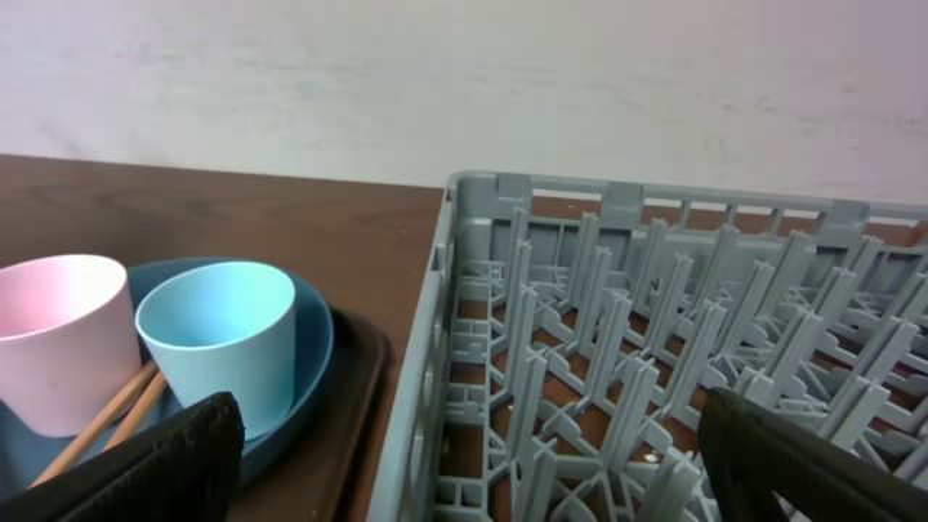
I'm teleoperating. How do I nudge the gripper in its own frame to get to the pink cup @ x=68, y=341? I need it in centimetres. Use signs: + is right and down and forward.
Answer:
(-19.1, 6.0, 11.7)
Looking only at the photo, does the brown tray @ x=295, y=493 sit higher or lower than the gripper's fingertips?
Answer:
lower
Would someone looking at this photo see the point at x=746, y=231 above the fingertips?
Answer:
yes
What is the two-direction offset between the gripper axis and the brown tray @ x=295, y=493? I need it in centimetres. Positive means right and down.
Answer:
(-8.7, 14.3)
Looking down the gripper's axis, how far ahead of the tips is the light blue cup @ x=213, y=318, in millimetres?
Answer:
166
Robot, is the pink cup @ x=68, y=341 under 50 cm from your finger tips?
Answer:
yes
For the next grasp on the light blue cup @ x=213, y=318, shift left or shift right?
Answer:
left
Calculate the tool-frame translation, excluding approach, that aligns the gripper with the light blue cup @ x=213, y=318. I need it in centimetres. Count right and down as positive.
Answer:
(-14.7, 7.6)
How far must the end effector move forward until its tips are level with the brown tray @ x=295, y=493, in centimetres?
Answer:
10.0
